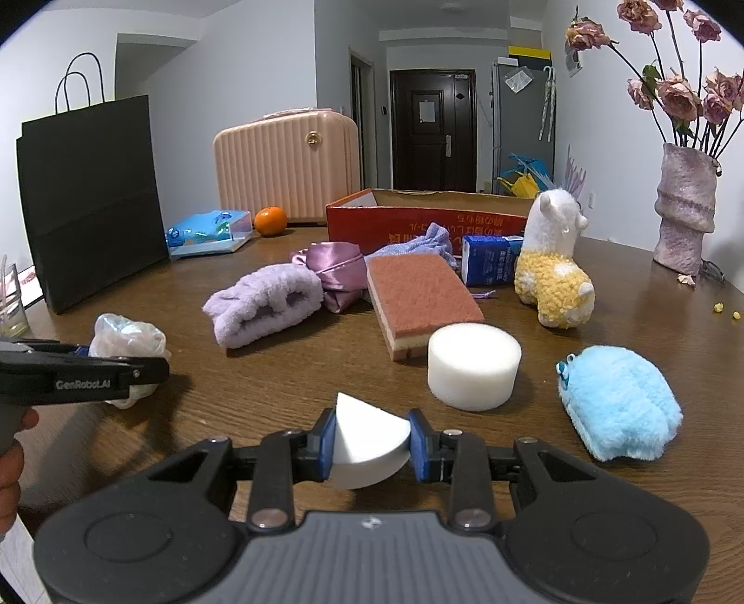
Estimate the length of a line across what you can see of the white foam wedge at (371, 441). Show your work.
Actual size ≈ 3.2 cm
Edge pixels: (367, 486), (375, 406)
Size in the image = sqrt((375 - 367)^2 + (486 - 406)^2) = 80 px
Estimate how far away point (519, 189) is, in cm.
237.3
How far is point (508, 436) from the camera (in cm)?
18.2
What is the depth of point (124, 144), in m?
0.40
